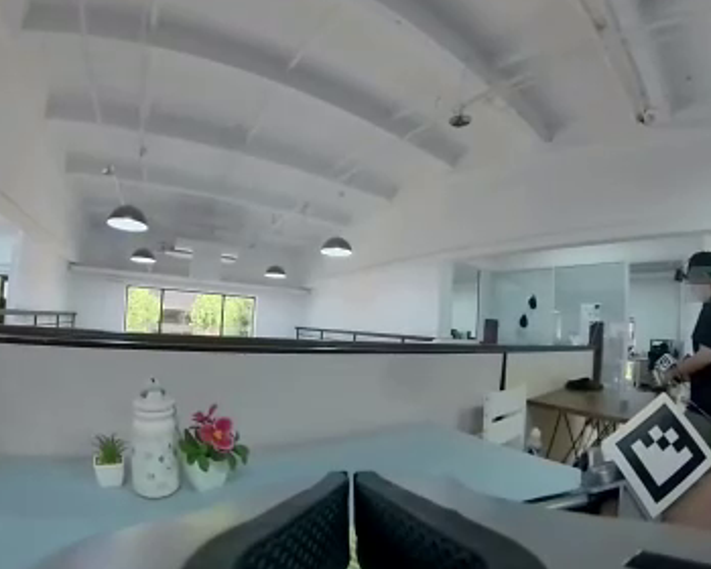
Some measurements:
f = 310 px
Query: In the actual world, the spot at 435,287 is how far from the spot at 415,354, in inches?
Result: 160.1 inches
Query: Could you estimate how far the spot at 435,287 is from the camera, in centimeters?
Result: 490.6 centimeters
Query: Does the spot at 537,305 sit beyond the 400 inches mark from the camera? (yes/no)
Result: No
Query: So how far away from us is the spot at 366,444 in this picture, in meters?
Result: 0.745 meters
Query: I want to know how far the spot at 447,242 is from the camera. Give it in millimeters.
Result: 4674 millimeters
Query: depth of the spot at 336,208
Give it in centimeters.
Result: 615.7 centimeters
